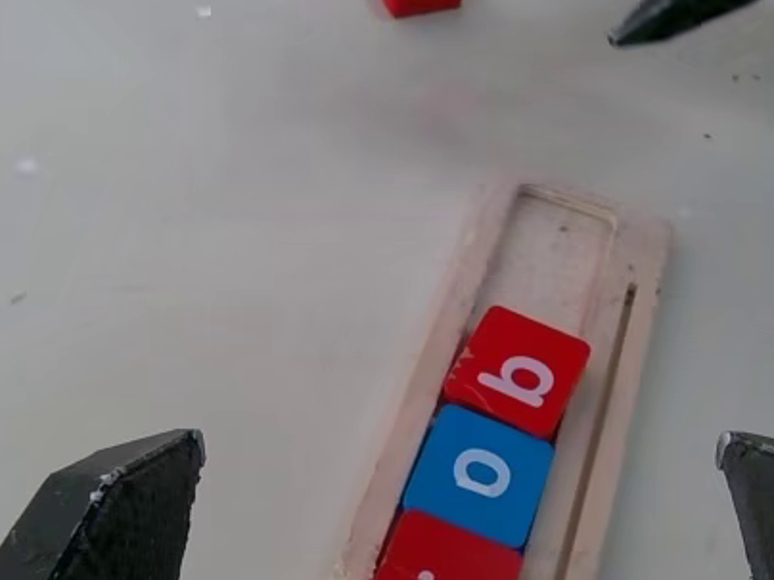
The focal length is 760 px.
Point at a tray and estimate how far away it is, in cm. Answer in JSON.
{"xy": [594, 257], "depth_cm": 23.3}
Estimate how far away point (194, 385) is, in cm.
20.1
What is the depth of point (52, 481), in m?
0.077
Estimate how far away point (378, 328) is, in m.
0.215
